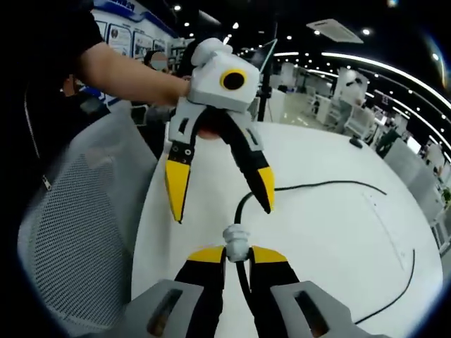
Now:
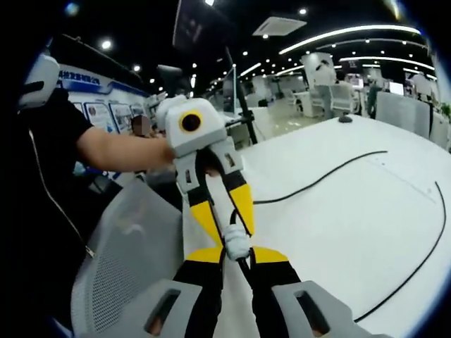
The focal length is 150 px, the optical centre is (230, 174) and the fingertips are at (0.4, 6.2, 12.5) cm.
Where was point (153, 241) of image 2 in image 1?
[121, 182]
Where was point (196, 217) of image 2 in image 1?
[167, 176]
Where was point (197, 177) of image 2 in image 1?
[192, 131]
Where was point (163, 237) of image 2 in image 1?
[131, 181]
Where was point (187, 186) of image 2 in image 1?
[176, 135]
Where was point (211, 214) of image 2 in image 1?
[185, 183]
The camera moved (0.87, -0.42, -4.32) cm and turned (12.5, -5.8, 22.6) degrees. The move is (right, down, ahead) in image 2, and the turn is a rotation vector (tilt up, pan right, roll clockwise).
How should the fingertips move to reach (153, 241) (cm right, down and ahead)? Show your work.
Match in image 1: (121, 182)
Lens distortion: too large to triangulate
Estimated depth ≈ 25.9 cm
Right of the camera ≈ -15.9 cm
Down from the camera ≈ 13.9 cm
From the fingertips = (right, down, depth) - fingertips = (-15.9, 13.9, 25.9) - (0.4, 6.2, 12.5) = (-16.3, 7.7, 13.4) cm
Would closing now pinch that exact spot? no
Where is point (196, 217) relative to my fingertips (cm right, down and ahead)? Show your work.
Match in image 1: (167, 176)
Lens distortion: too large to triangulate
Estimated depth ≈ 13.8 cm
Right of the camera ≈ -3.3 cm
Down from the camera ≈ 4.2 cm
From the fingertips = (right, down, depth) - fingertips = (-3.3, 4.2, 13.8) - (0.4, 6.2, 12.5) = (-3.7, -2.0, 1.3) cm
Would closing now pinch that exact spot? no
